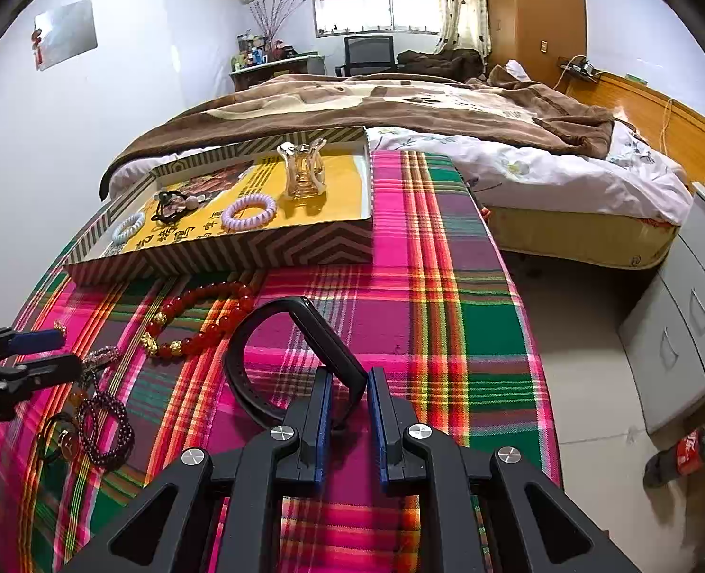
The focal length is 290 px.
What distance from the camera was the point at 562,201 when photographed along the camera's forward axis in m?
0.500

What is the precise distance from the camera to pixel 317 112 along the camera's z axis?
0.758 metres

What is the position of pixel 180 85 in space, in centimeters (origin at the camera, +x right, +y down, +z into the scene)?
(-118.4, -143.6, 141.3)

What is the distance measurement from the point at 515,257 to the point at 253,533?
1058 millimetres

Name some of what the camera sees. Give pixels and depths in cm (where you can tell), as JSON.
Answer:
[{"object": "floor bottle", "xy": [681, 452]}, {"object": "black wristband", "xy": [323, 338], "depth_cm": 11.6}]

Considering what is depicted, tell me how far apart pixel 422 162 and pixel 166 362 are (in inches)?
12.84

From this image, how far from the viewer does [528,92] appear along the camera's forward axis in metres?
1.056

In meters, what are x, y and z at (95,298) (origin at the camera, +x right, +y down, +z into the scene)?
(-0.248, 0.007, 0.200)

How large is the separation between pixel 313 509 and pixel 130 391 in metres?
0.133

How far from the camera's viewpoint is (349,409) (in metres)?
0.119

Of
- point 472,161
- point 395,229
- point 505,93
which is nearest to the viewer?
point 395,229

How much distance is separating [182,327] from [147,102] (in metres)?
1.931

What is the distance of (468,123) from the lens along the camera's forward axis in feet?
2.224

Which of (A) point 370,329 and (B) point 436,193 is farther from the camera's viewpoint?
(B) point 436,193

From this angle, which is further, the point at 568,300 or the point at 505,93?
the point at 505,93

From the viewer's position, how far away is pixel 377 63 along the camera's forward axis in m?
2.003

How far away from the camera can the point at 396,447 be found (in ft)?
0.223

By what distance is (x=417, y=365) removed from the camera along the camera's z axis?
0.462ft
